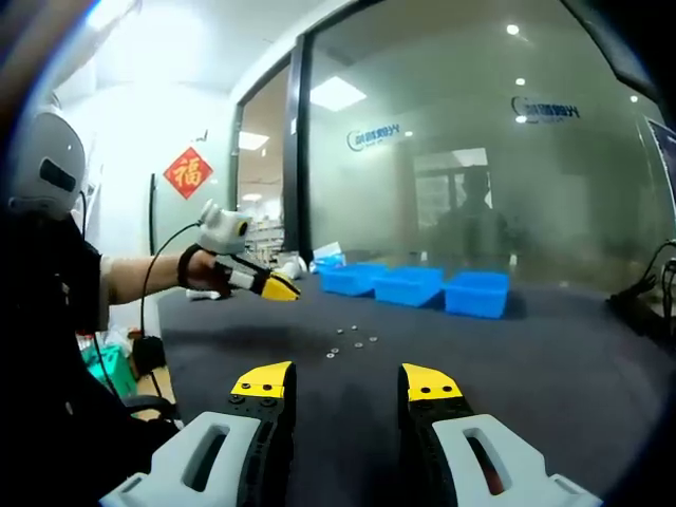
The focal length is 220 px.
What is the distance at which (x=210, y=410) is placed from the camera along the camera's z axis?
0.463ft

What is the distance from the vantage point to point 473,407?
5.50 inches

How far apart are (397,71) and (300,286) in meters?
0.89

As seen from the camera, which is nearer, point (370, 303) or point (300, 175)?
point (370, 303)

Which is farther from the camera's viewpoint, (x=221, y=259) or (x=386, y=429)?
(x=221, y=259)

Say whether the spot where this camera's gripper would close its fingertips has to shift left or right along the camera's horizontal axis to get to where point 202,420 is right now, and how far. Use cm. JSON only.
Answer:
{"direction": "left", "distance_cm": 5.9}

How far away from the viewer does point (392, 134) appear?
0.71 meters

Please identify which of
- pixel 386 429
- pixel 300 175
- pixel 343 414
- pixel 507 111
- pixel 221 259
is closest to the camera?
pixel 386 429

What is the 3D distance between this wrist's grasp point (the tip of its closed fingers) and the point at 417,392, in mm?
53

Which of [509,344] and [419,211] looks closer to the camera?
[509,344]

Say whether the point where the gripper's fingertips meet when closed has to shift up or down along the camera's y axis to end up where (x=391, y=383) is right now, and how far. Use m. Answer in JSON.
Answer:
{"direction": "down", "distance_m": 0.068}

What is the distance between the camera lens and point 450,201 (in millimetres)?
620

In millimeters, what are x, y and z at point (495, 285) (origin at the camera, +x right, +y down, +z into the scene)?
(330, 56, 420)

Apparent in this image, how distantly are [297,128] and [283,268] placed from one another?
0.73 m

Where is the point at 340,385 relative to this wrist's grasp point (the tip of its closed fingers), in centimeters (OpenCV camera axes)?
(-1.9, 7.0, 7.3)

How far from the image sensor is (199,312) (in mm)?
409

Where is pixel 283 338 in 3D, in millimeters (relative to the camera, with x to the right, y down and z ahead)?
(-96, 116, 310)

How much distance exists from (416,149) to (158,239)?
1786 millimetres

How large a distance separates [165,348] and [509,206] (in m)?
0.83

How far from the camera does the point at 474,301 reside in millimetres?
340

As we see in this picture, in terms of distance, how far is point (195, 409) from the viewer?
13.7 cm

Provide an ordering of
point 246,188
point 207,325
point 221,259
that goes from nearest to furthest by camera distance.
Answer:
point 221,259 → point 207,325 → point 246,188

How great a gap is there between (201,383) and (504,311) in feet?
1.60

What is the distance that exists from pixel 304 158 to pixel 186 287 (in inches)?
35.58

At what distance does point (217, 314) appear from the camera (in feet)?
1.33

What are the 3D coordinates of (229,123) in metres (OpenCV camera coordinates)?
(-1.068, -1.239, 1.525)

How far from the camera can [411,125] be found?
0.65m
